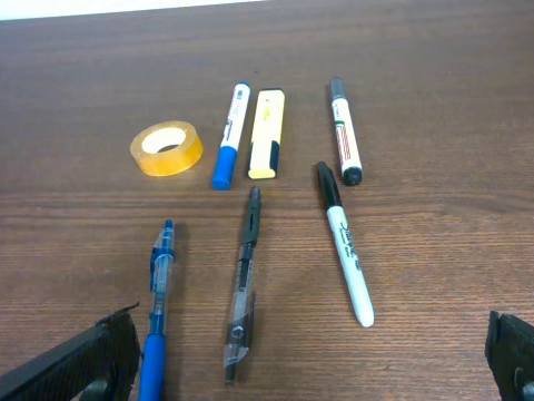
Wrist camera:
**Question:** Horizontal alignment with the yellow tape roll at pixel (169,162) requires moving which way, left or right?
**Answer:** Hmm, left.

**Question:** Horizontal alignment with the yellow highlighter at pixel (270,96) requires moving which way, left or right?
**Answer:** Hmm, left.

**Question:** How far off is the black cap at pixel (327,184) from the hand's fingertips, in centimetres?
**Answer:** Close to 19.1 centimetres.

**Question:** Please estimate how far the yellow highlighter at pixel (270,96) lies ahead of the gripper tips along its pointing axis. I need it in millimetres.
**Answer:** Approximately 290 millimetres.

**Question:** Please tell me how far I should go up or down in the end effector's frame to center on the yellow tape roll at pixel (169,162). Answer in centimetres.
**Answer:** Move the gripper 2.7 centimetres down.

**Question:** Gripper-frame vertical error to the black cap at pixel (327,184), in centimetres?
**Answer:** The gripper should go 3.5 centimetres down.

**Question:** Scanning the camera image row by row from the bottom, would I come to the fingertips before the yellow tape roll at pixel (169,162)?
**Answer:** Yes.

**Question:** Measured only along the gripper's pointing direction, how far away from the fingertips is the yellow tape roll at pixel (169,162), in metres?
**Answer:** 0.217 metres in the pointing direction.

